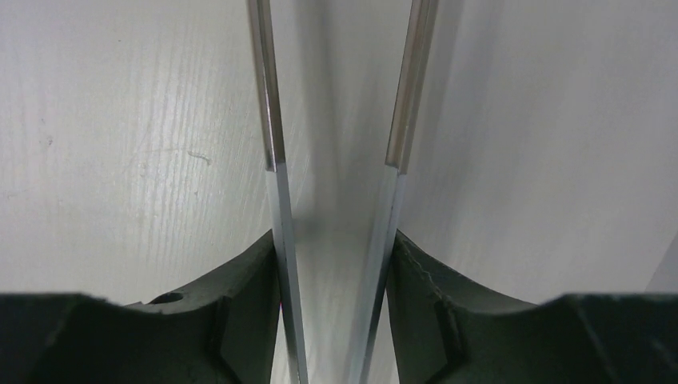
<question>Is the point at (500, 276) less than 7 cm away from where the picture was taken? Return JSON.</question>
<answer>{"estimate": false}</answer>
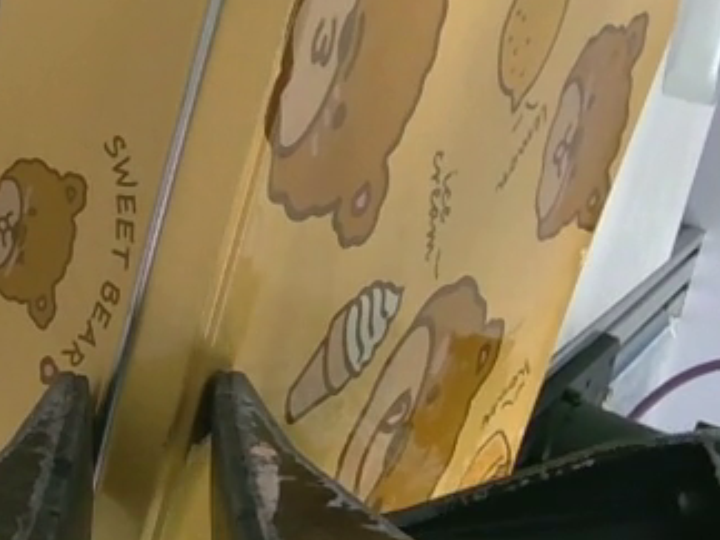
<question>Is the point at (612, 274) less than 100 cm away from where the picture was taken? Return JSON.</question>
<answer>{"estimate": true}</answer>
